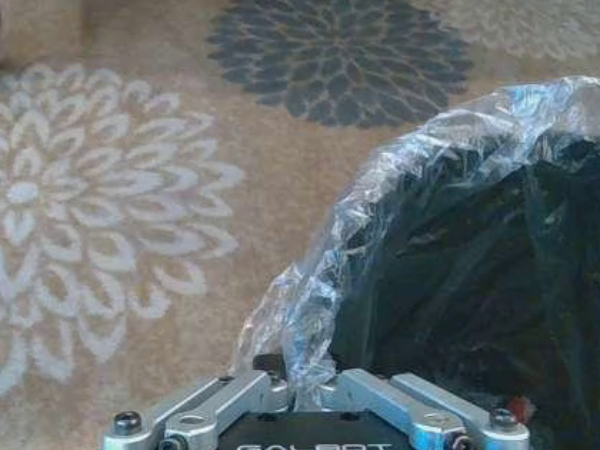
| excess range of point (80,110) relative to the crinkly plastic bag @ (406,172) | 47cm |
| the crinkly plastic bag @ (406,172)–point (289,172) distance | 44cm |
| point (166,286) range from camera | 52cm |
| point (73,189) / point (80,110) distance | 13cm |
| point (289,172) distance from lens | 64cm |
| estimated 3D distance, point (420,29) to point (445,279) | 73cm |
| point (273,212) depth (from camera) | 60cm |
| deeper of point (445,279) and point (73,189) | Point (73,189) |
